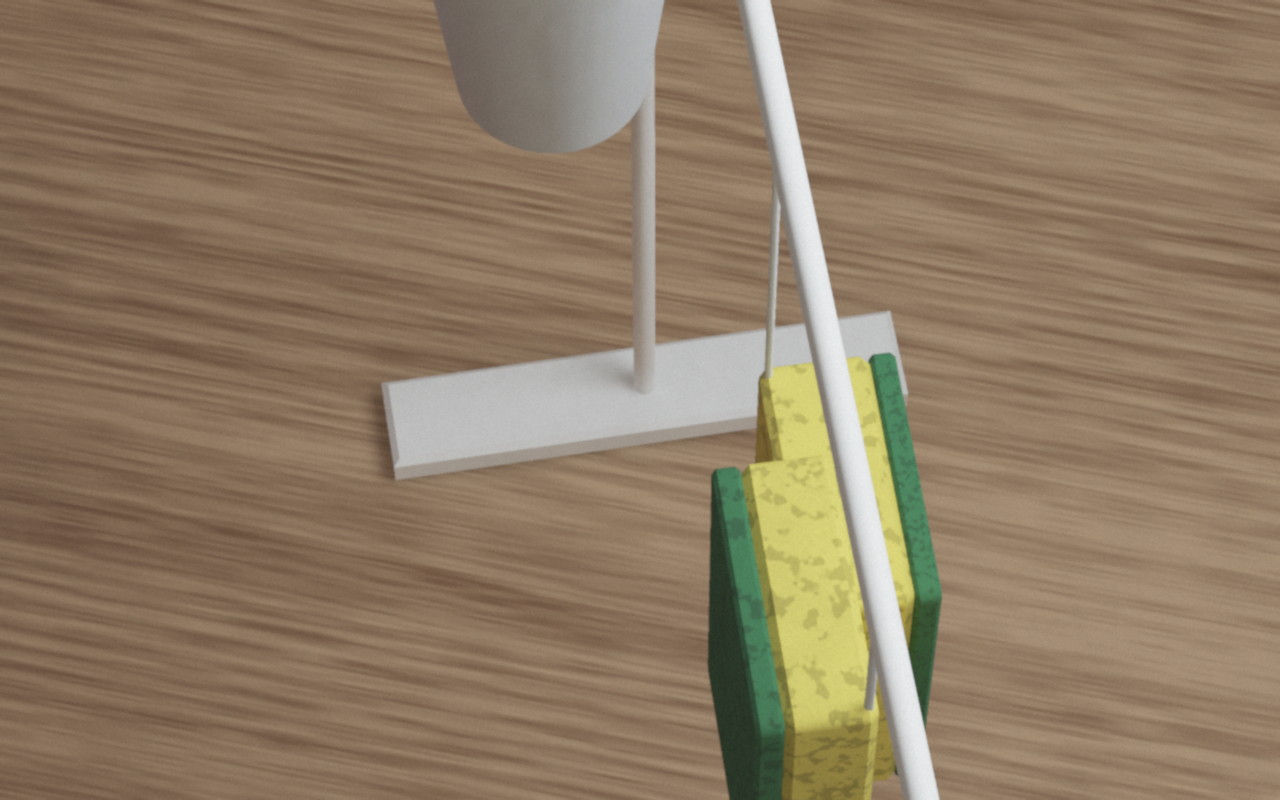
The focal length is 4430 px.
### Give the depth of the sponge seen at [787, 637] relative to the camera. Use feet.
3.0

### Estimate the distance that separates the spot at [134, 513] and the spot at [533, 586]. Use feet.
0.4

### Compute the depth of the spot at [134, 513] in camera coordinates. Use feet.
4.5

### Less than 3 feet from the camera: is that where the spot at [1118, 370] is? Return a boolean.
false

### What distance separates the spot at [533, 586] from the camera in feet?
4.4

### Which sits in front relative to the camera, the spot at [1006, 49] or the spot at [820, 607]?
spot at [820, 607]

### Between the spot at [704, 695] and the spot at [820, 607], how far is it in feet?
1.4

